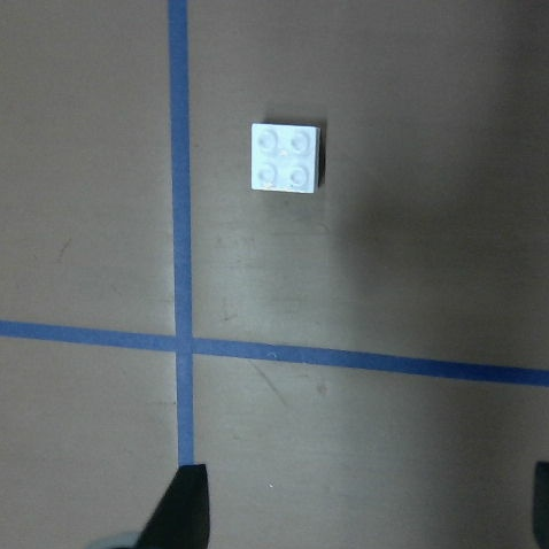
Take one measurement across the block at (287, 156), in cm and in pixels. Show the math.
Physical size ≈ 3.4 cm
Opposite edges: (287, 122), (287, 192)
Size in the image = 192 − 122 = 70 px
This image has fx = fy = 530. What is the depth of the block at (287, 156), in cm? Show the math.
Distance = focal length × physical size ÷ size in the image = 530 × 3.4 ÷ 70 = 25.7 cm
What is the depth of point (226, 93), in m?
0.279
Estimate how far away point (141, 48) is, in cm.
27.7
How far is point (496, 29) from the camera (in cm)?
25.8
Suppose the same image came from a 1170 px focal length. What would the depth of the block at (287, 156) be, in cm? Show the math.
Distance = focal length × physical size ÷ size in the image = 1170 × 3.4 ÷ 70 = 56.8 cm
